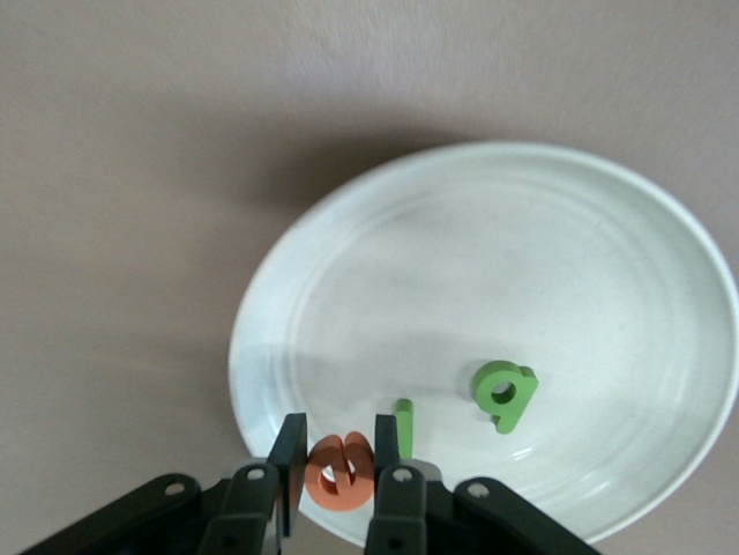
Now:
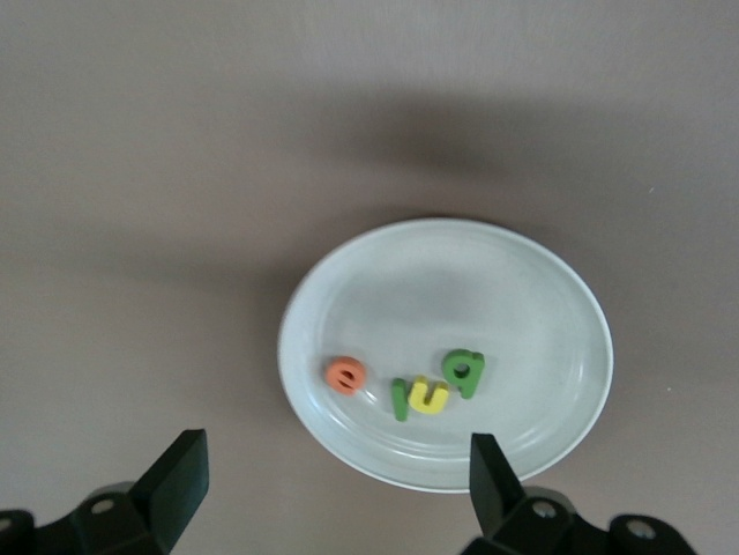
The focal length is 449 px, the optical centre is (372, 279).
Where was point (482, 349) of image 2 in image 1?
[531, 361]
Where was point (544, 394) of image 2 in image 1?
[613, 427]
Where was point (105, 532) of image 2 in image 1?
on the gripper
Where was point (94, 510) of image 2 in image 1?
on the gripper
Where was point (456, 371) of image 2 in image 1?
[494, 394]
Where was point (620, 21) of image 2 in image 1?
out of view
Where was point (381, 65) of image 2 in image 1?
out of view
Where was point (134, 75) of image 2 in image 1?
out of view
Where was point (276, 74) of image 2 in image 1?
out of view
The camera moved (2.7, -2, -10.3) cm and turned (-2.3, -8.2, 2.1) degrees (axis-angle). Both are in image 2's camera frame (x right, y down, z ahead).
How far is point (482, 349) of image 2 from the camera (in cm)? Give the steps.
Match in image 1: (531, 361)
Lens distortion: small
Without the rotation = (531, 361) rotated by (2.3, 8.2, -2.1) degrees = (609, 340)
Parallax in x = 609 - 482 = 127 px
Pixels from centre = 609 - 372 = 237 px
Depth = (focal length * move right - pixels from centre * move ahead) / parallax = (449 * 2.7 - 237 * (-10.3)) / 127 = (1212.3 - (-2441.1)) / 127 = 3653.4 / 127 = 28.8 cm
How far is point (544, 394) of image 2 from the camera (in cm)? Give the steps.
Match in image 1: (613, 427)
Lens distortion: small
Without the rotation = (613, 427) rotated by (2.3, 8.2, -2.1) degrees = (705, 409)
Parallax in x = 705 - 544 = 161 px
Pixels from centre = 705 - 372 = 333 px
Depth = (focal length * move right - pixels from centre * move ahead) / parallax = (449 * 2.7 - 333 * (-10.3)) / 161 = (1212.3 - (-3429.9)) / 161 = 4642.2 / 161 = 28.8 cm
